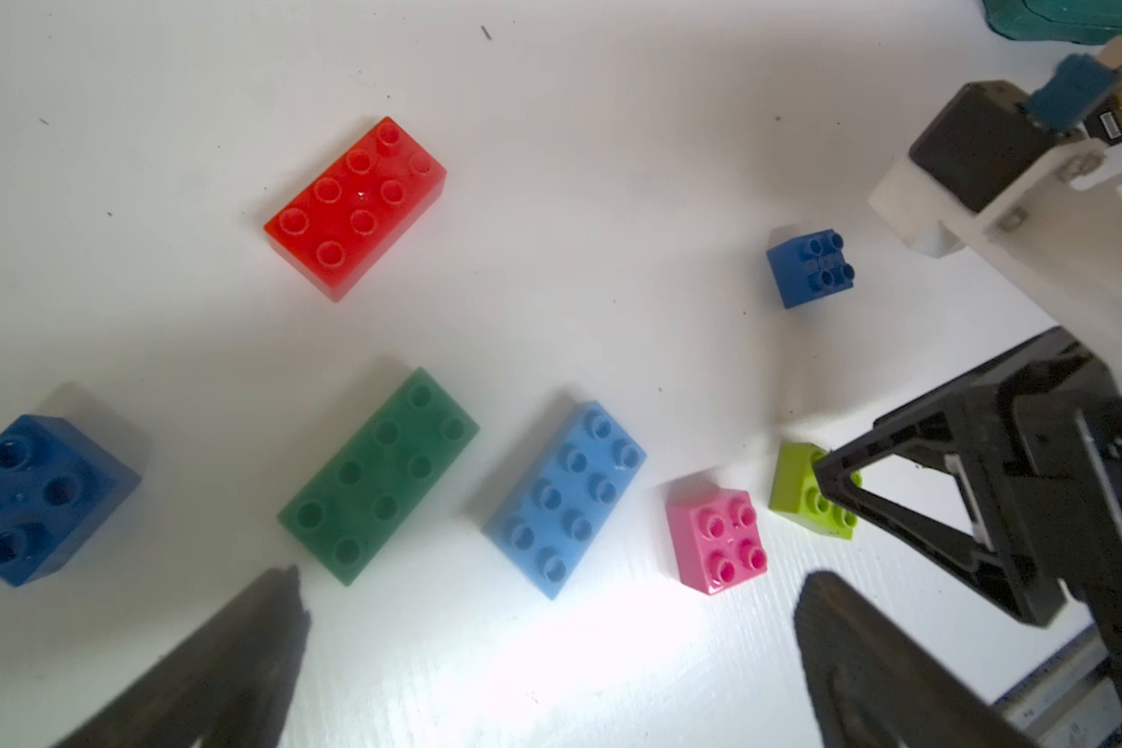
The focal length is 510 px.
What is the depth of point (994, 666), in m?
0.268
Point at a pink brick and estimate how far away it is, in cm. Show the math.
Pixel: (713, 524)
Edges: (675, 552), (757, 531)
Apparent size = √((757 - 675)² + (552 - 531)²) = 85 px
Physical size ≈ 3.6 cm
Distance from the camera = focal length · physical size / apparent size = 510 · 3.6 / 85 = 21.6 cm
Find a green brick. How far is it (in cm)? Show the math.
Pixel: (358, 498)
Edges: (346, 442), (414, 506)
Apparent size = √((414 - 346)² + (506 - 442)²) = 93 px
Physical size ≈ 3.1 cm
Distance from the camera = focal length · physical size / apparent size = 510 · 3.1 / 93 = 17.0 cm
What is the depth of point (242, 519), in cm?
17.3
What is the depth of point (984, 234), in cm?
15.8
